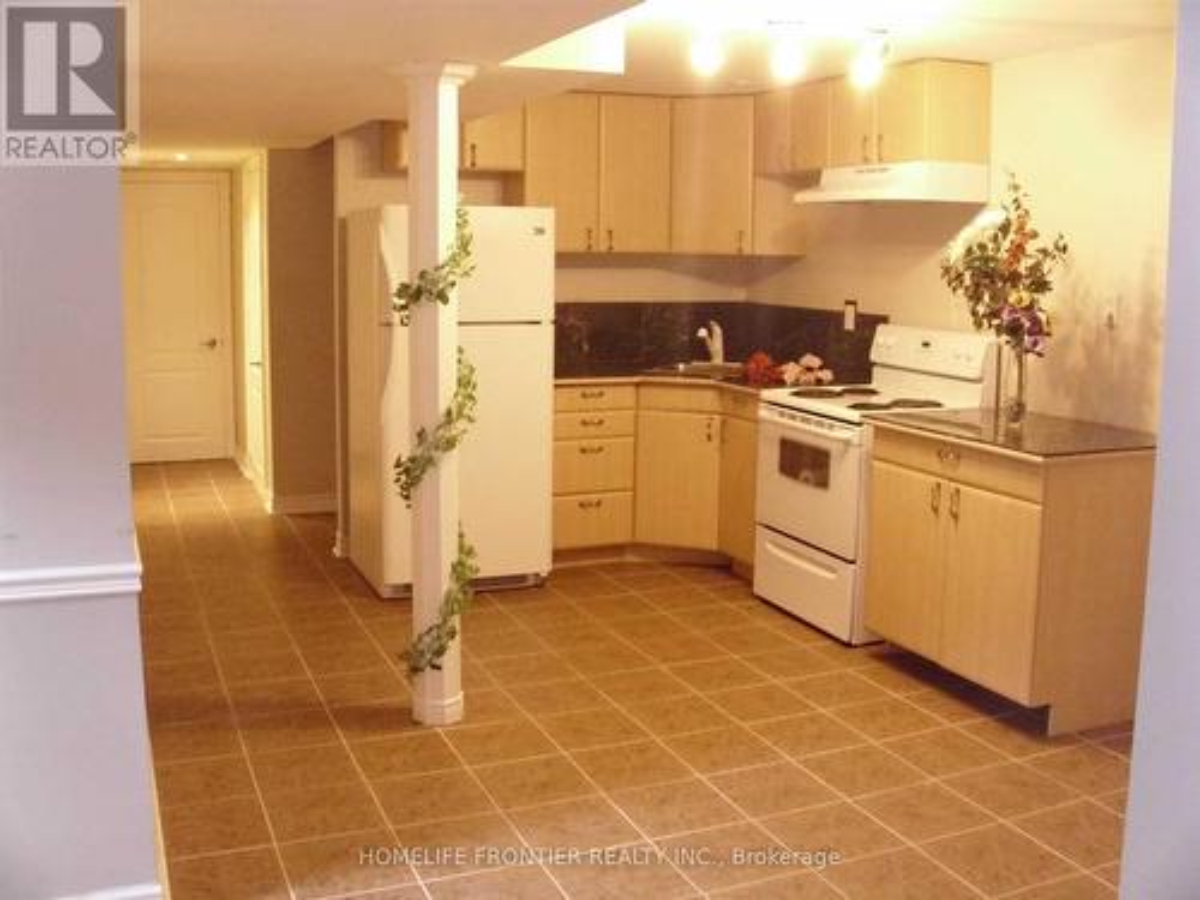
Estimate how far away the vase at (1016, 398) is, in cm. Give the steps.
Edges: (1010, 346), (1008, 423)
Real size ≈ 27.5 cm
Size in the image = sqrt((1010 - 1008)^2 + (423 - 346)^2) = 77 px
Focal length ≈ 1260 px
Distance = focal length * real size / size in the image = 1260 * 27.5 / 77 = 450.0 cm
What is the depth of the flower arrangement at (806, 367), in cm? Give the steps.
Edges: (780, 374), (832, 371)
Real size ≈ 23.5 cm
Size in the image = sqrt((832 - 780)^2 + (374 - 371)^2) = 52 px
Distance = focal length * real size / size in the image = 1260 * 23.5 / 52 = 569.4 cm
